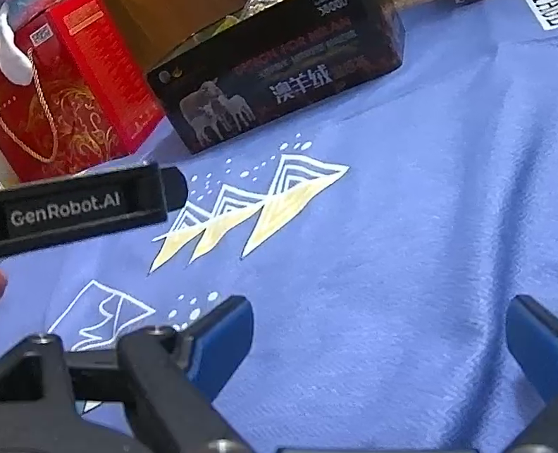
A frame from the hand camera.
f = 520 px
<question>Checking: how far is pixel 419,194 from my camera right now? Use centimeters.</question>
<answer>23.5 cm</answer>
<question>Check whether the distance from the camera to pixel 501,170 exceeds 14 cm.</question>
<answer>yep</answer>
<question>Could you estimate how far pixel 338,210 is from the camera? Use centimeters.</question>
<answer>26.4 cm</answer>
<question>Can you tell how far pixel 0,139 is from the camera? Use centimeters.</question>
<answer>61.6 cm</answer>
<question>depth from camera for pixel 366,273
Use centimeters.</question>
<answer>21.8 cm</answer>
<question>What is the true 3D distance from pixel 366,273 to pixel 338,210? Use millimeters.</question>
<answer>55 mm</answer>
